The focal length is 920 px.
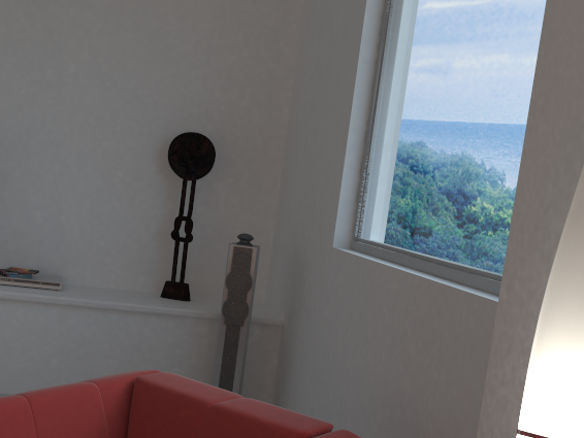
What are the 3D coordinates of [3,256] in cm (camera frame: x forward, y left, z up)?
(609, 195, -25)

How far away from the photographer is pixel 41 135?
610cm

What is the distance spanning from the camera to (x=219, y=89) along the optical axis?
637 centimetres

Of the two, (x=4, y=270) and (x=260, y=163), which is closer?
(x=4, y=270)

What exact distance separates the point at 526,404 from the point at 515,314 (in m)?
0.72

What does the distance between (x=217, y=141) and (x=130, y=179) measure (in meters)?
0.66

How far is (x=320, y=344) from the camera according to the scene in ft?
16.6

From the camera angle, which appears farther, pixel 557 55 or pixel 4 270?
pixel 4 270

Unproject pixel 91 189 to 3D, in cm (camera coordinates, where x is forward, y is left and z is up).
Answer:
(620, 137, 20)

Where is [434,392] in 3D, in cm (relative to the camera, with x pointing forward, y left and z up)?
(351, -55, -67)

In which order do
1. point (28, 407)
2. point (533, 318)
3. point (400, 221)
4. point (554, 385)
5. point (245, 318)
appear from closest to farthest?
point (554, 385) → point (533, 318) → point (28, 407) → point (400, 221) → point (245, 318)

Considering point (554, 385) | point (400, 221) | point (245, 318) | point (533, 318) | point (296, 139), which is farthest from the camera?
point (296, 139)

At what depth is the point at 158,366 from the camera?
578 centimetres

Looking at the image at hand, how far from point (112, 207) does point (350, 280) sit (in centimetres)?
221

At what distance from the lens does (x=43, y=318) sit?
5594mm

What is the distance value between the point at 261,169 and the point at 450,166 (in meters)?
2.65

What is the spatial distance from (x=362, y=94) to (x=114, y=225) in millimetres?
2128

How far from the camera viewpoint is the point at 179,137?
613 cm

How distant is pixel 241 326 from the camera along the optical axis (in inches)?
217

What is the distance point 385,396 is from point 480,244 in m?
0.85

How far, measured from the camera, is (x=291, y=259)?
5924 millimetres

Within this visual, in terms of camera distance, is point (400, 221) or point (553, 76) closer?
point (553, 76)

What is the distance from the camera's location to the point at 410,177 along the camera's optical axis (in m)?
4.42
